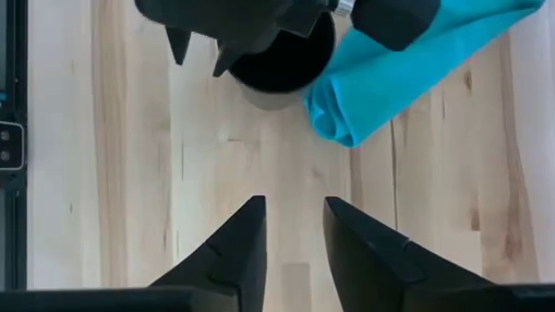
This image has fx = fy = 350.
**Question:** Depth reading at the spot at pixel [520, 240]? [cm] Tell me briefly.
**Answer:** About 36.8 centimetres.

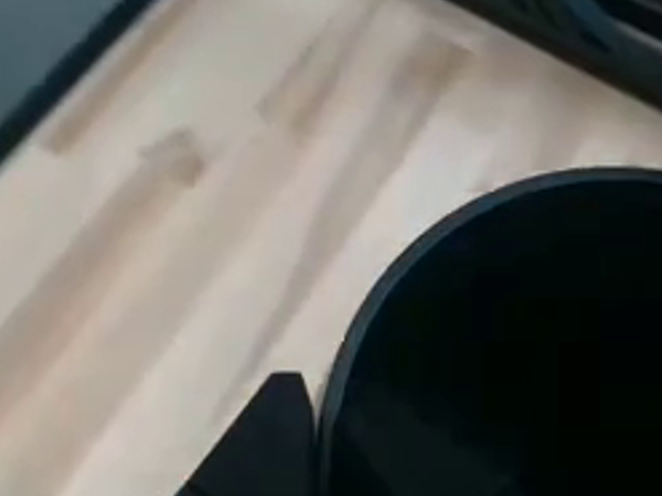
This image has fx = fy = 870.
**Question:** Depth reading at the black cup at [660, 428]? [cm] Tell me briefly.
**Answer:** About 14.1 centimetres.

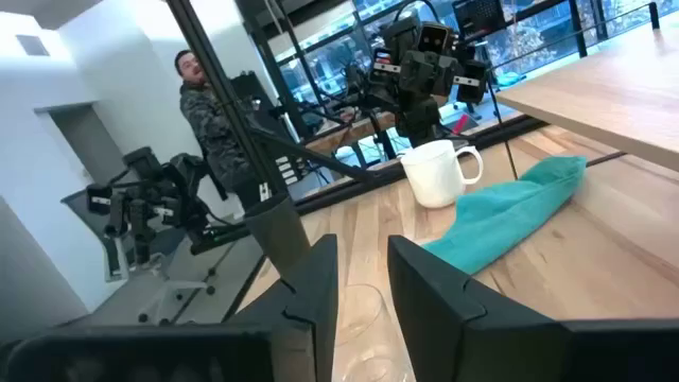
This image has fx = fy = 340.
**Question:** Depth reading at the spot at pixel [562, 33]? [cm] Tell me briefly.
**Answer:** About 408.0 centimetres.

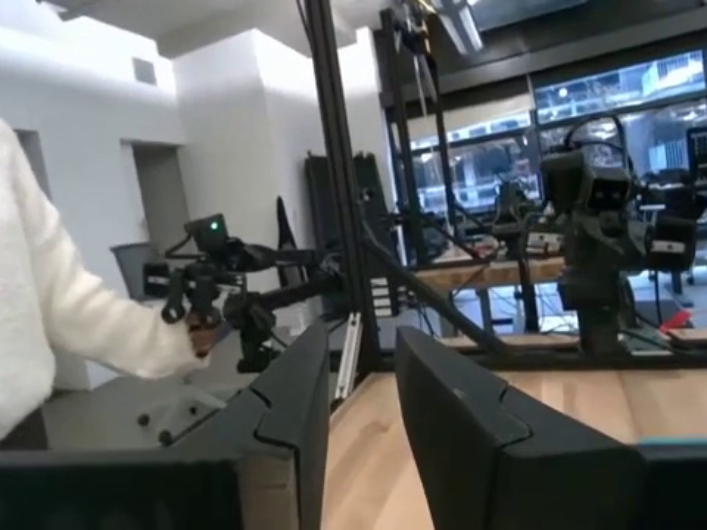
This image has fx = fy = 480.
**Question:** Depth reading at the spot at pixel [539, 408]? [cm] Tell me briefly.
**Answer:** About 7.2 centimetres.

